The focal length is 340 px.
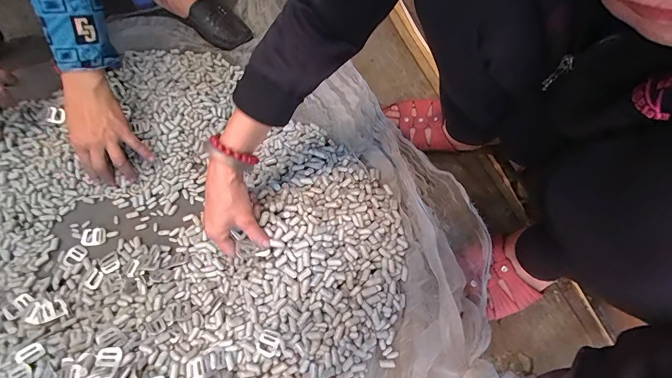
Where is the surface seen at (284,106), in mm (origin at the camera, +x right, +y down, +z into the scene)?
(-58, -93, 388)

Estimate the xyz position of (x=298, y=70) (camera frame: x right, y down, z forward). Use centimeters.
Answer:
(-4.0, -12.6, 36.6)

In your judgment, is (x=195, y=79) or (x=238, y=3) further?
(x=238, y=3)

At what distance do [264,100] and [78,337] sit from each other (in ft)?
1.250

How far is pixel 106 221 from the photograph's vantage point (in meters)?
0.541

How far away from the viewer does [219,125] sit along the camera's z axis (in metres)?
0.592

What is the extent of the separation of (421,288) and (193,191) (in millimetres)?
384

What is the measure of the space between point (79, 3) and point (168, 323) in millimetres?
427

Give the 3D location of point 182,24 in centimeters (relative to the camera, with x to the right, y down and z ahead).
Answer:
(-30.4, -32.5, 68.2)

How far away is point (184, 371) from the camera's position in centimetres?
42.0

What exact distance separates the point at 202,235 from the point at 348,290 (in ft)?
0.769

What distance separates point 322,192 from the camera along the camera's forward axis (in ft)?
1.711

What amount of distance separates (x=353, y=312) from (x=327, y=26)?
0.335 meters

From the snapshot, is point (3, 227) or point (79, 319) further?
point (3, 227)

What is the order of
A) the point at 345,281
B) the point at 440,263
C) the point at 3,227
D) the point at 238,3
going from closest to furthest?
1. the point at 440,263
2. the point at 345,281
3. the point at 3,227
4. the point at 238,3

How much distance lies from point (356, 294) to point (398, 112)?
1.037 feet

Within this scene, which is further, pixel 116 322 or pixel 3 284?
pixel 3 284

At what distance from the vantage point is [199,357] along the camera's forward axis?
1.389 feet

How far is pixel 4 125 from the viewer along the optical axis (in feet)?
1.835

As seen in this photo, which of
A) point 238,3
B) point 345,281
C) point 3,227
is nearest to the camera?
point 345,281

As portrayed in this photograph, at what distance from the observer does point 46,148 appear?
1.801 feet

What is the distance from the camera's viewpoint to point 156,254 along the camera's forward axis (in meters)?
0.509

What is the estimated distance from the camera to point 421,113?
0.585 m
